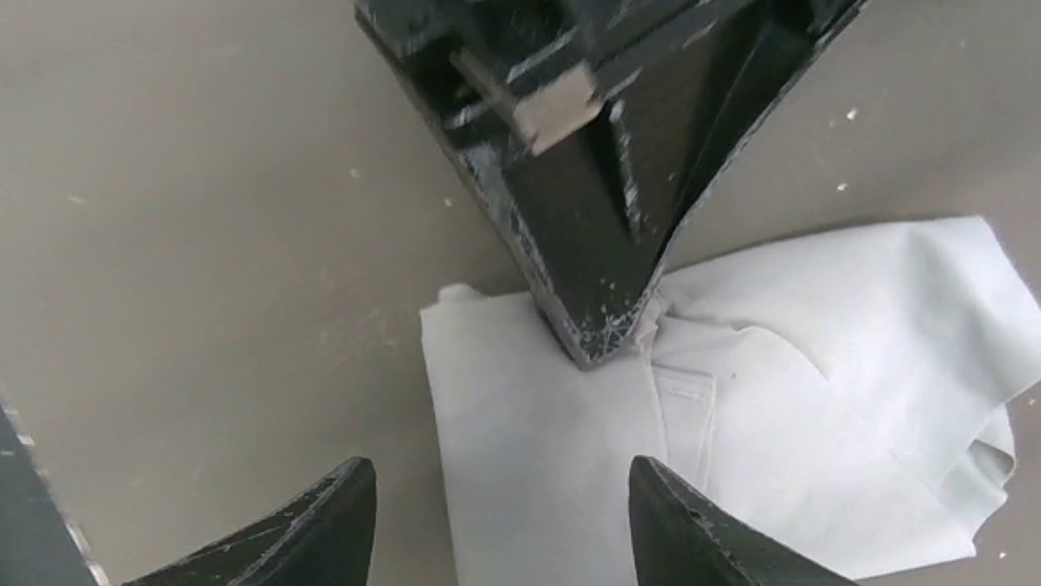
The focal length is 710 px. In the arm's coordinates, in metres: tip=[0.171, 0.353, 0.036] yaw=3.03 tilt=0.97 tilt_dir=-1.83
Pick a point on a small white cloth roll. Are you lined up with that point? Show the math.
Small white cloth roll: at (826, 378)
Spot straight below the gripper: (481, 470)
Offset right in the picture ≈ 0.096 m
Offset up in the picture ≈ 0.026 m
Picture right, in the arm's axes = (cos(yaw), sin(yaw)) = (cos(3.03), sin(3.03)) = (-0.994, 0.111)
Picture up, in the arm's axes = (-sin(yaw), cos(yaw)) = (-0.111, -0.994)
Move = offset right * picture right + offset up * picture up = 0.096 * (-0.994, 0.111) + 0.026 * (-0.111, -0.994) = (-0.098, -0.015) m
Goal = tip + move = (0.171, 0.353) + (-0.098, -0.015) = (0.073, 0.338) m
Length of the move = sqrt((-0.098)^2 + (-0.015)^2) = 0.099 m
Lined up (within 0.02 m)? 0.099 >= 0.02, so no
